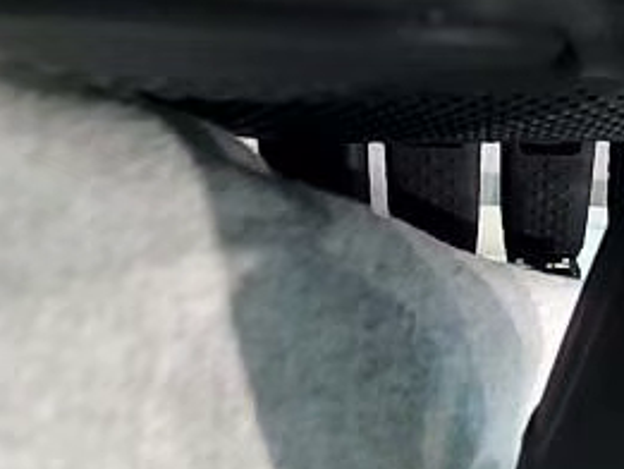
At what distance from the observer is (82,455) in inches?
3.06

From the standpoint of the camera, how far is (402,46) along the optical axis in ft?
0.210

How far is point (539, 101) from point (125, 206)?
0.045 m

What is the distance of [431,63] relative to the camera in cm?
6.7

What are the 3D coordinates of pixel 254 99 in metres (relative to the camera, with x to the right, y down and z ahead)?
(-0.006, -0.014, 0.081)

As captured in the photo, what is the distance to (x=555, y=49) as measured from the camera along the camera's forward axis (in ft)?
0.204

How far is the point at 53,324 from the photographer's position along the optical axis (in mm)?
78

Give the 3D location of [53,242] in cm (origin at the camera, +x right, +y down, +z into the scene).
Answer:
(-2.4, 0.1, 8.0)

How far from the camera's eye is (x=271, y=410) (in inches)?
3.24

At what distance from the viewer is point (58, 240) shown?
0.080 m

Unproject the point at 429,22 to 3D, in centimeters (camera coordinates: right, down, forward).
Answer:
(1.0, -1.8, 6.0)

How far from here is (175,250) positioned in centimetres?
8.2

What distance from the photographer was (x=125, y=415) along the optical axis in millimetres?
79
